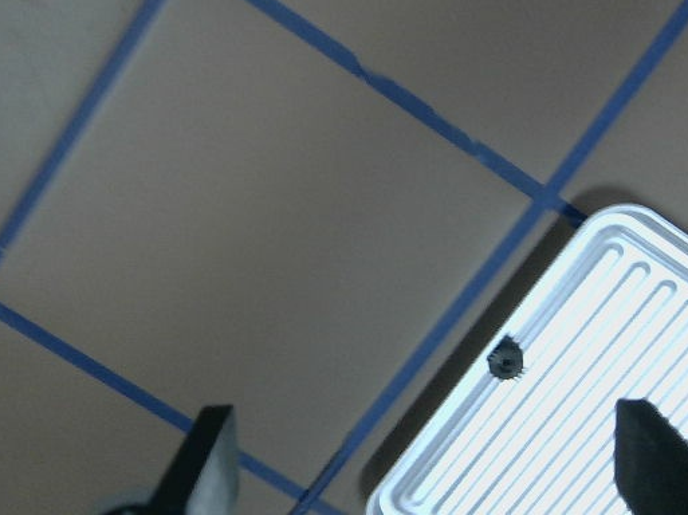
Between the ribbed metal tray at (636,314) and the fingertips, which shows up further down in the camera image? the fingertips
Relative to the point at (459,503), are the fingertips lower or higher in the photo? higher
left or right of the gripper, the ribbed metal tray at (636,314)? right
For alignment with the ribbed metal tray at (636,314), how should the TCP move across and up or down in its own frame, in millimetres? 141 mm to the right; 36 mm down
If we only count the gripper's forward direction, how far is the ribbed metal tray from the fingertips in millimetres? 204 mm
